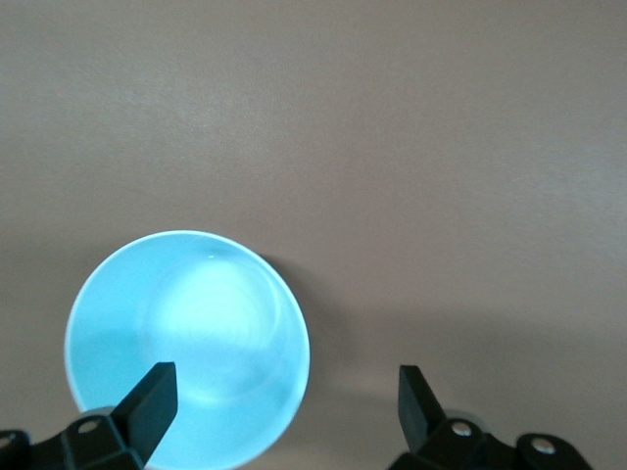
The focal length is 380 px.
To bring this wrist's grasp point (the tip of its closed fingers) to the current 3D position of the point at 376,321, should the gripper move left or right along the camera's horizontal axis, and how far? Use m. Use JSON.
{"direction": "right", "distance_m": 0.046}

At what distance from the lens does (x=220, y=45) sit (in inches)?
8.50

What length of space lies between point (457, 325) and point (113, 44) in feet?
0.84

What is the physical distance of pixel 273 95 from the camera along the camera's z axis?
0.22 m

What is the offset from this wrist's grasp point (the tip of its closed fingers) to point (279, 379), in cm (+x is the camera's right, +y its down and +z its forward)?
(-0.9, 1.9, 4.4)

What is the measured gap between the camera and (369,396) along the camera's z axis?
220mm

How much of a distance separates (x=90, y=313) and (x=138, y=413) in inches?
3.71

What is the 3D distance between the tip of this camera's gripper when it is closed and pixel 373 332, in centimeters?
7.1

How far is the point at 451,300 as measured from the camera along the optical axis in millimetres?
216

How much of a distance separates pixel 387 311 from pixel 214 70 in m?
0.17

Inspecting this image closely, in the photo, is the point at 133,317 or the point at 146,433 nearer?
the point at 146,433

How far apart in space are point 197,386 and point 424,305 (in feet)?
0.46

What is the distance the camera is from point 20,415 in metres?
0.23

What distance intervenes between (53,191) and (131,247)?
3.43 inches

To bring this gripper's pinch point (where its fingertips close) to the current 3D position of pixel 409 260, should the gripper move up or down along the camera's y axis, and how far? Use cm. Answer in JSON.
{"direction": "up", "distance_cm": 4.6}

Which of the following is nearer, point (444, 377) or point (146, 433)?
point (146, 433)

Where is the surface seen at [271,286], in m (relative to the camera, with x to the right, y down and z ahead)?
(-0.025, 0.028, 0.214)

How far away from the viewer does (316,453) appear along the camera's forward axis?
22.3 centimetres

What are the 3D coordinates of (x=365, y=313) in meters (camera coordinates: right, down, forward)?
(0.029, 0.045, 0.218)

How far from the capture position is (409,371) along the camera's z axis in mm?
138

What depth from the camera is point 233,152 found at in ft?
0.72

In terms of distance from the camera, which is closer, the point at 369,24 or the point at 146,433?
the point at 146,433

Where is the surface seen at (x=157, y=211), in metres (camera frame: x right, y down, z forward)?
(-0.093, -0.014, 0.221)

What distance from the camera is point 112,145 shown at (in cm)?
22.1

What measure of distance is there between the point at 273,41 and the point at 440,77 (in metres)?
0.10
